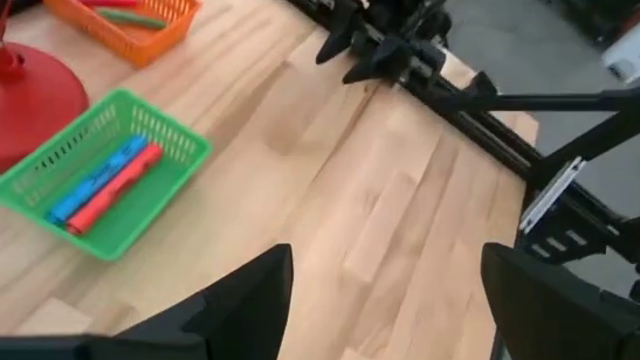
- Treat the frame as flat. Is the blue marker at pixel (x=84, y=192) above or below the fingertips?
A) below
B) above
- B) above
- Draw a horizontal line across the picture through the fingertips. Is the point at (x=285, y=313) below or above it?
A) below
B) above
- A) below
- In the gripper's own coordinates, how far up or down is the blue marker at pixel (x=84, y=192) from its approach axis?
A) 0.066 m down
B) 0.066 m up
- A) 0.066 m down
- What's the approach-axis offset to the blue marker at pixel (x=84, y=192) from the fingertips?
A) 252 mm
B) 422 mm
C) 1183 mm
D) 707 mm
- A) 252 mm
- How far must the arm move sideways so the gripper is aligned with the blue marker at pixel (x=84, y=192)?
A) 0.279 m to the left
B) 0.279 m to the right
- A) 0.279 m to the left
